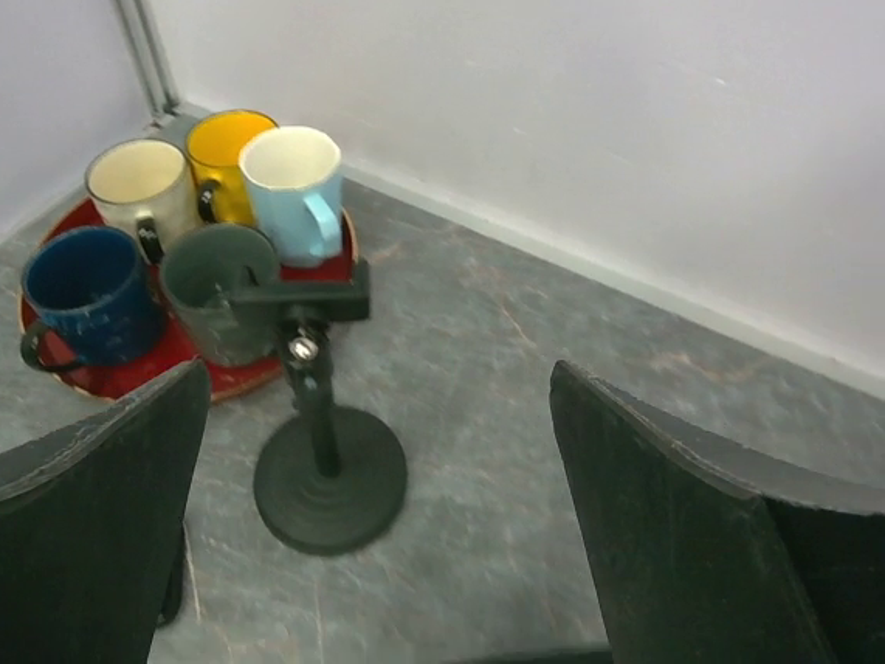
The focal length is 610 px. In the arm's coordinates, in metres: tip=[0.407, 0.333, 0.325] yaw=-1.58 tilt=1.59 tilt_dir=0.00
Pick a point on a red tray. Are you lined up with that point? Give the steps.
Red tray: pixel (107, 383)
Where the gripper would land if it went straight down: (384, 651)
Error right in the image ≈ -0.227 m
Error up in the image ≈ 0.190 m
Image right, in the arm's axes = (cos(yaw), sin(yaw)) = (cos(-1.58), sin(-1.58)) = (-0.009, -1.000)
Image up, in the arm's axes = (-sin(yaw), cos(yaw)) = (1.000, -0.009)
Move = error right · image right + error up · image up = -0.227 · (-0.009, -1.000) + 0.190 · (1.000, -0.009) = (0.192, 0.225) m
Target = tip + move = (0.407, 0.333) + (0.192, 0.225) = (0.599, 0.558) m
Length of the move = √(0.192² + 0.225²) = 0.296 m
Lined up (within 0.02 m)? 0.296 ≥ 0.02, so no
